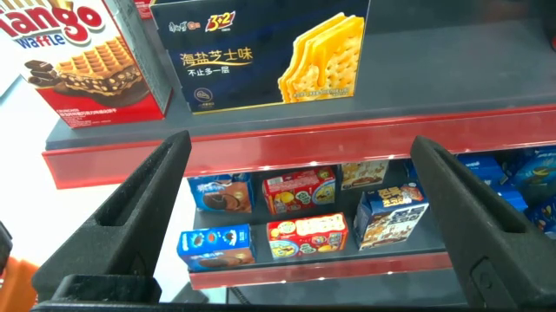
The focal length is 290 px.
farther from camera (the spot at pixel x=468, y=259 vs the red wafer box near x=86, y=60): The red wafer box near x=86, y=60
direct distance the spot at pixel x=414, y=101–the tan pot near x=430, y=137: Tan pot not found
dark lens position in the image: Not in view
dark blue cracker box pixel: x=261, y=52
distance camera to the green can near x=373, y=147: Not in this picture
